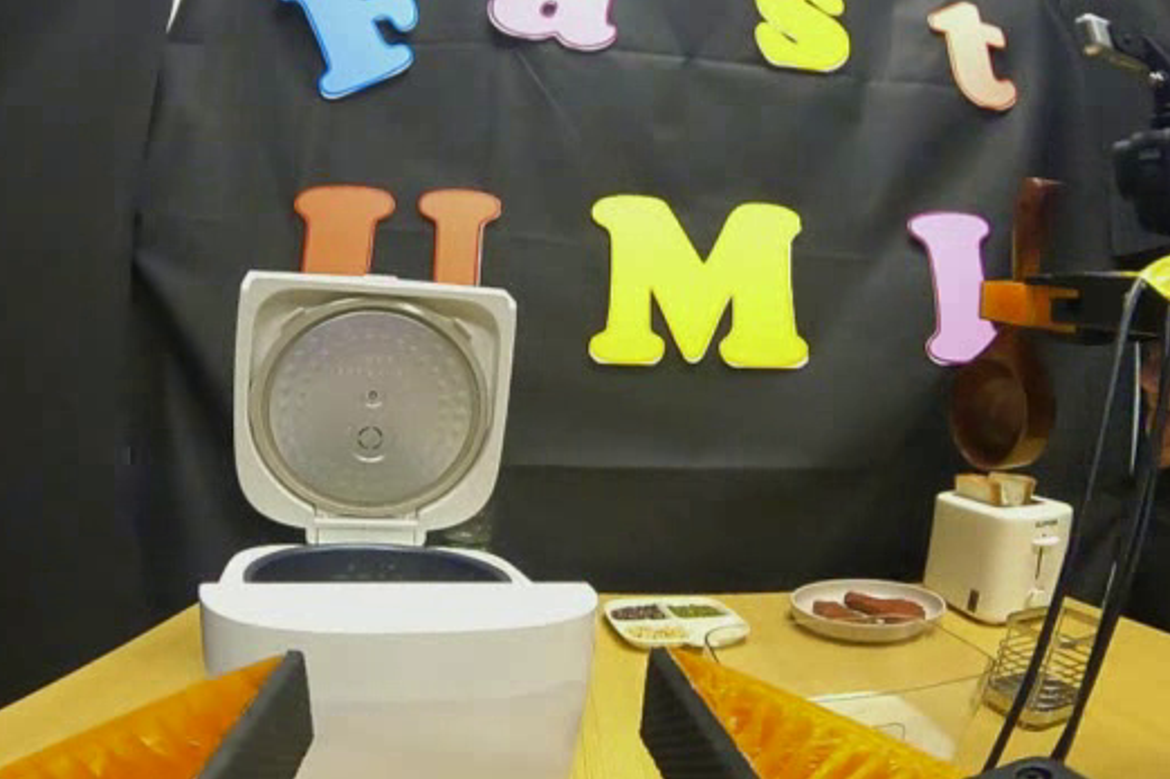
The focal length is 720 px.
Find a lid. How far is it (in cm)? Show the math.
Pixel: (364, 353)
Opposite edges: (234, 403), (503, 415)
Apparent span = sqrt((503 - 234)^2 + (415 - 403)^2) = 269 px
Actual span ≈ 22.0 cm
Depth = focal length * actual span / apparent span = 720 * 22.0 / 269 = 58.9 cm
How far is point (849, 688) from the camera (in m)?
0.532
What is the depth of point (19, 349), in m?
0.778
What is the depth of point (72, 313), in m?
0.867
